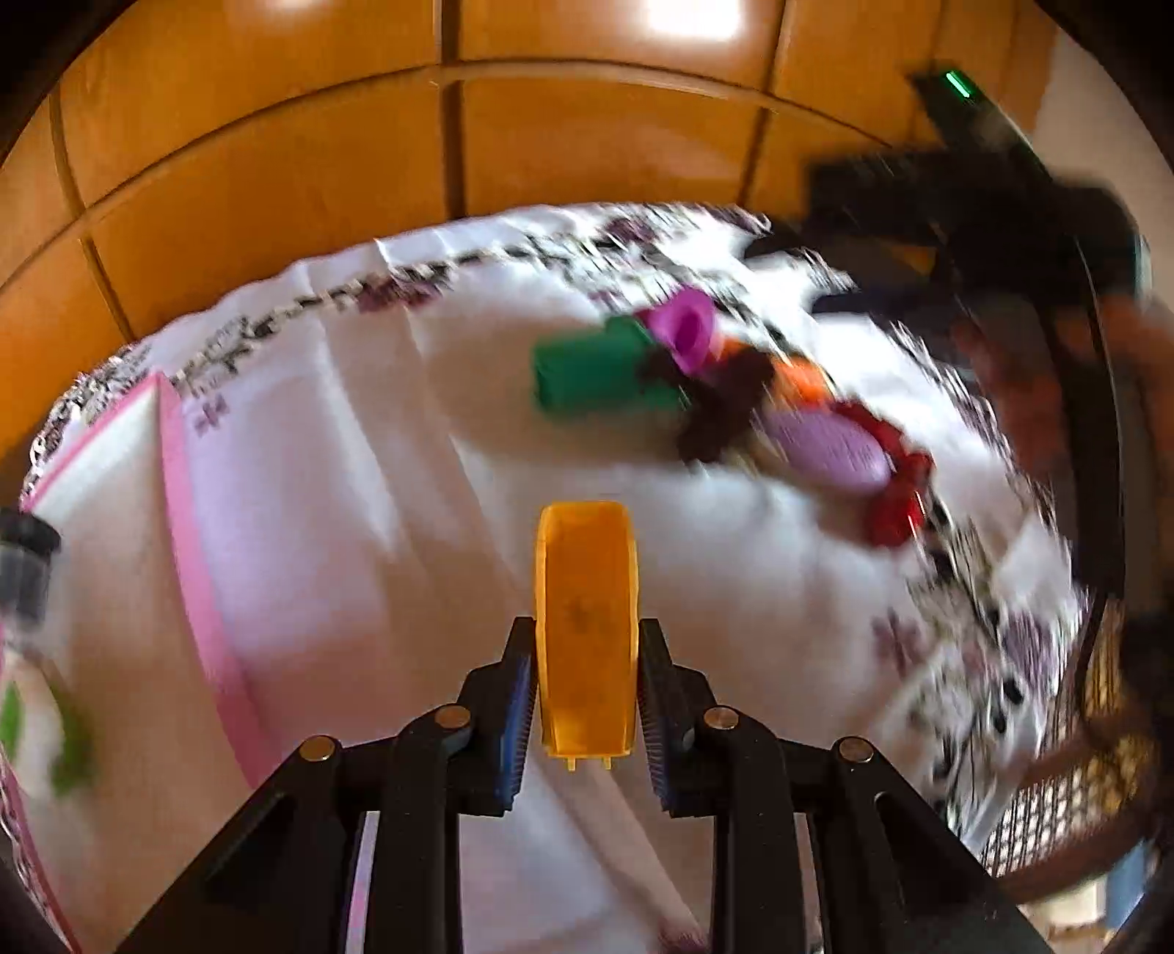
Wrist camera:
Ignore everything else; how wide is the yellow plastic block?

about 2.4 cm

